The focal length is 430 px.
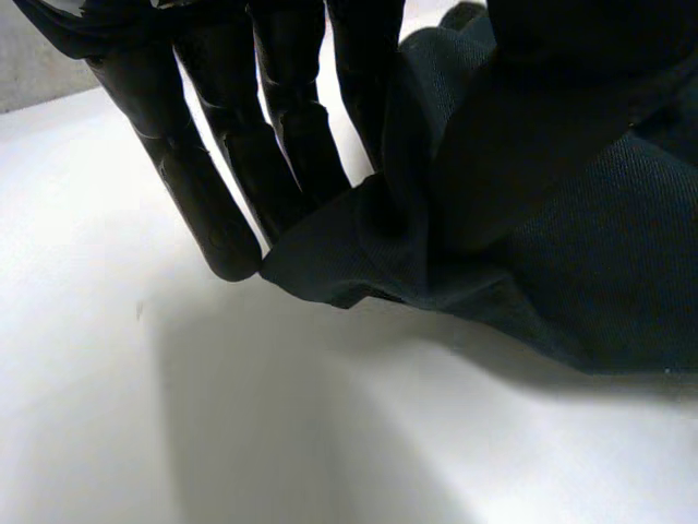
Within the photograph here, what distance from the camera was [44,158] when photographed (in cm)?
35.9

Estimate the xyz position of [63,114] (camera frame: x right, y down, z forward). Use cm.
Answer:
(-31.0, -16.4, 45.9)

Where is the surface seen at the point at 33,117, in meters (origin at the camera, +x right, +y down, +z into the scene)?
(-0.344, -0.161, 0.461)

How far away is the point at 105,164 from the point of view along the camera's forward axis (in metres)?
0.347

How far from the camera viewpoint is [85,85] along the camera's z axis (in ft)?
1.817

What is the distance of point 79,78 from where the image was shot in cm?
54.7

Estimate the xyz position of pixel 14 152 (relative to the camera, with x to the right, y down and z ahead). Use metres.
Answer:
(-0.297, -0.101, 0.376)

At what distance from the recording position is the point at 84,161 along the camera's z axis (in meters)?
0.350

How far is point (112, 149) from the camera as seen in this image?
0.361 meters

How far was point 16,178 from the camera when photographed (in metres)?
0.335

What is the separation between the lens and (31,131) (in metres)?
0.421

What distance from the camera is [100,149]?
0.363 m
